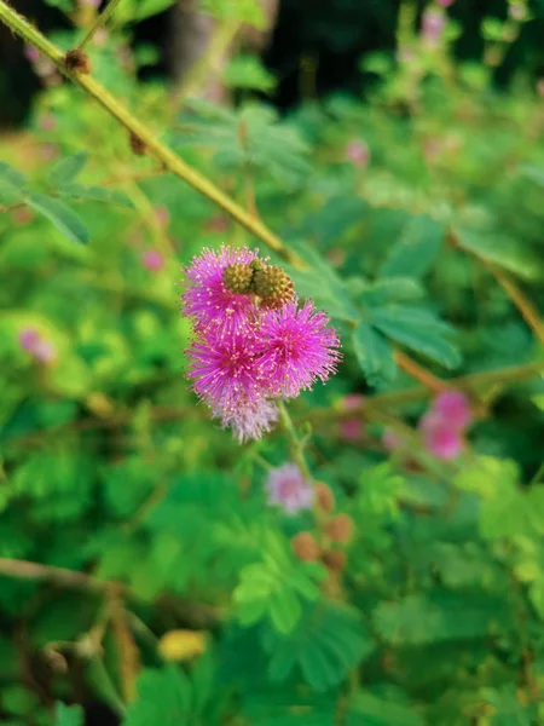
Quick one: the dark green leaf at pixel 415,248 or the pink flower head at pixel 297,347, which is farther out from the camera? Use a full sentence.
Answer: Of the pink flower head at pixel 297,347 and the dark green leaf at pixel 415,248, the one with the larger depth is the dark green leaf.
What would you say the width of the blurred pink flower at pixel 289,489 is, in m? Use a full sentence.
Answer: In reality, the blurred pink flower at pixel 289,489 is 0.010m wide.
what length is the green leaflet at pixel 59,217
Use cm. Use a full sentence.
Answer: The longest measurement of the green leaflet at pixel 59,217 is around 1.4cm.
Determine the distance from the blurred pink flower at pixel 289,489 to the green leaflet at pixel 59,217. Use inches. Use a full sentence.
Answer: A string stretched from the blurred pink flower at pixel 289,489 to the green leaflet at pixel 59,217 would measure 3.1in.
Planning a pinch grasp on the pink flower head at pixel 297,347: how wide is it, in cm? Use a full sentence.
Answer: The true width of the pink flower head at pixel 297,347 is 1.7cm.
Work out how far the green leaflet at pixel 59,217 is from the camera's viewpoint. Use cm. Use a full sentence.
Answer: Relative to the camera, the green leaflet at pixel 59,217 sits at a depth of 17.0cm.
